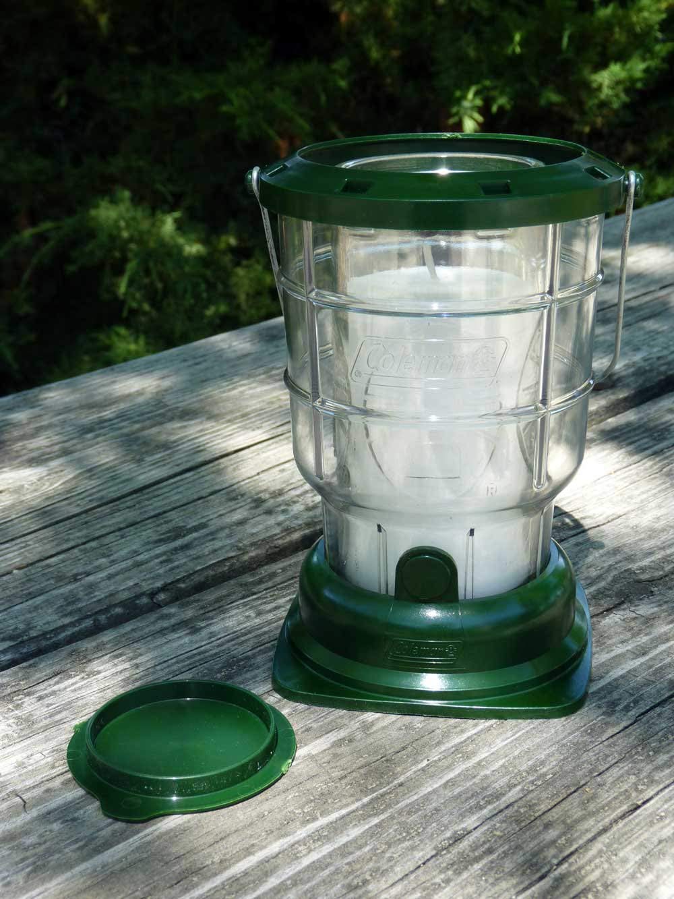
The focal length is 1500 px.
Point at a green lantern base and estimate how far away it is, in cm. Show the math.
Position in the image: (438, 647)
Endpoints: (279, 645), (589, 650)
Size in pixels = √((589 − 279)² + (650 − 645)²) = 310 px
Real size ≈ 9.8 cm
Depth = focal length × real size ÷ size in pixels = 1500 × 9.8 ÷ 310 = 47.4 cm
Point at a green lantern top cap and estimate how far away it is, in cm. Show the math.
Position in the image: (443, 183)
Endpoints: (249, 183), (627, 180)
Size in pixels = √((627 − 249)² + (183 − 180)²) = 378 px
Real size ≈ 10.6 cm
Depth = focal length × real size ÷ size in pixels = 1500 × 10.6 ÷ 378 = 42.1 cm
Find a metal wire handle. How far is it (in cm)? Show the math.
Position in the image: (622, 259)
Endpoints: (263, 224), (625, 278)
Size in pixels = √((625 − 263)² + (278 − 224)²) = 366 px
Real size ≈ 11.3 cm
Depth = focal length × real size ÷ size in pixels = 1500 × 11.3 ÷ 366 = 46.3 cm
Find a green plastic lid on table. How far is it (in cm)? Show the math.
Position in the image: (179, 749)
Endpoints: (67, 761), (294, 734)
Size in pixels = √((294 − 67)² + (761 − 734)²) = 229 px
Real size ≈ 6.8 cm
Depth = focal length × real size ÷ size in pixels = 1500 × 6.8 ÷ 229 = 44.5 cm
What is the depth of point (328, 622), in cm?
48.5
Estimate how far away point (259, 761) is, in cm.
43.5
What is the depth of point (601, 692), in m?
0.469
